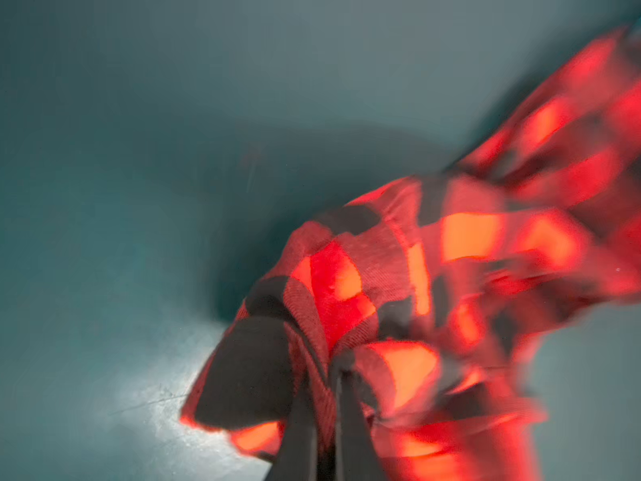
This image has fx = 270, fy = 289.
In the real scene, the spot at 150,168 and the spot at 153,366 are separated by 0.13 m, point to point.
Looking through the camera, the spot at 496,436 is about 0.25 m away.
The spot at 153,366 is at a depth of 0.20 m.
In this image, the depth of the spot at 513,228 is roughly 0.24 m.
Depth-wise, of the spot at 215,243 and the spot at 571,209, the nearer is the spot at 215,243.
The distance of the spot at 496,436 from the spot at 215,243 is about 0.30 m.
